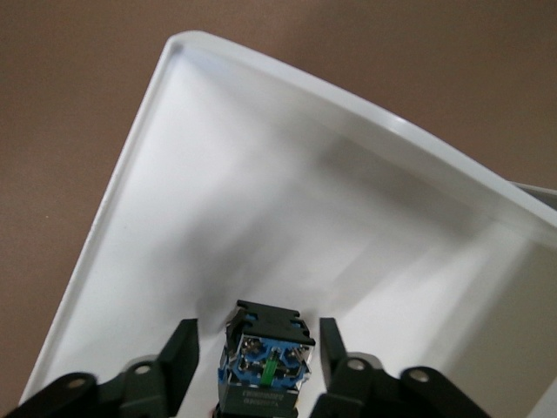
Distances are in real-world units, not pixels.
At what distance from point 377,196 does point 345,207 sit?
0.017 metres

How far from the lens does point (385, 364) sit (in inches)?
7.65

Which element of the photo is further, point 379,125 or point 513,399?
point 513,399

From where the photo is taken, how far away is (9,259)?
0.272 meters

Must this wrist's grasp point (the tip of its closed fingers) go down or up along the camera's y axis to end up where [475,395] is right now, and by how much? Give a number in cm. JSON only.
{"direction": "down", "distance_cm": 3.4}

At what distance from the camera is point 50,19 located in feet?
0.769

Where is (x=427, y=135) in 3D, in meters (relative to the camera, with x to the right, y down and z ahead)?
(0.042, -0.021, 0.096)

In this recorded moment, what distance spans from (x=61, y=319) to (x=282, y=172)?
0.114 meters

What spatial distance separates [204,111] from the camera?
13.7 cm

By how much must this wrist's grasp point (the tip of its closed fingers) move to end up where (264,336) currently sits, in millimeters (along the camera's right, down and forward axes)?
(4, -7, -24)

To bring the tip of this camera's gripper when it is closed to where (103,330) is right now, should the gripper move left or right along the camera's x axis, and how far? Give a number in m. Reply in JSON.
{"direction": "left", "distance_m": 0.070}

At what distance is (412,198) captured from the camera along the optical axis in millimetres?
168

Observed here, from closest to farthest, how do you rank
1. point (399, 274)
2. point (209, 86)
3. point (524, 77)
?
1. point (209, 86)
2. point (399, 274)
3. point (524, 77)

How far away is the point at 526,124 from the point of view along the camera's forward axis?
0.337 m

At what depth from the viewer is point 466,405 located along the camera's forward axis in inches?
3.60

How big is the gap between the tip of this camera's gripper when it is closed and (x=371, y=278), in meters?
0.065

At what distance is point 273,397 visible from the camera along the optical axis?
0.144 m

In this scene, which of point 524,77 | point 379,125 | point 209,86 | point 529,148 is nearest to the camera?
point 379,125

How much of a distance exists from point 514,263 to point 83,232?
308 mm

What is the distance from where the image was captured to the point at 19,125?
249 millimetres

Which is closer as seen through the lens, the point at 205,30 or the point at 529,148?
the point at 205,30

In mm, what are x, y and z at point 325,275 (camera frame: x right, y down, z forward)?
(23, 33, 172)

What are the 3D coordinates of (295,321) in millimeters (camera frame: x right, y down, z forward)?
(7, 53, 160)

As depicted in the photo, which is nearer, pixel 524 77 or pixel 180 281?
pixel 180 281

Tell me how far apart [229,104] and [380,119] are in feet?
0.224

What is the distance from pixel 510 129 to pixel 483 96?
0.049 m

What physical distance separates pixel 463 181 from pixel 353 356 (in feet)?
0.242
